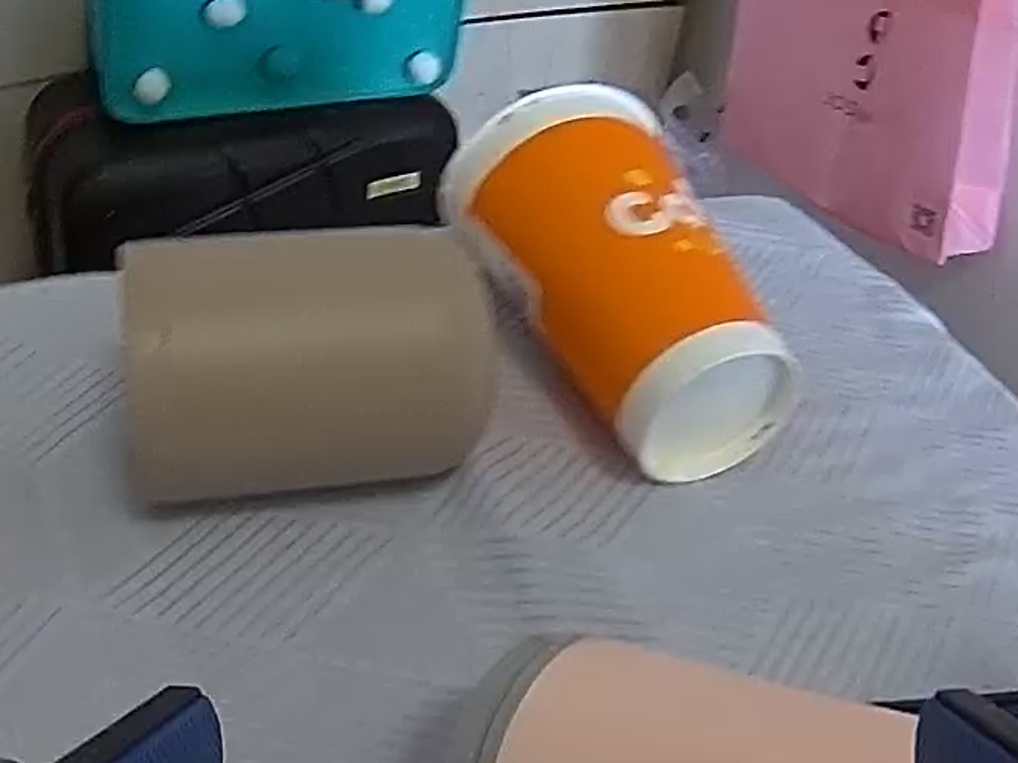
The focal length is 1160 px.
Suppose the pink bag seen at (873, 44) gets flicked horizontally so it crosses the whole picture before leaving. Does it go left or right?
left
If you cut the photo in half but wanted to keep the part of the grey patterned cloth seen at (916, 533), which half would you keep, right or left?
right
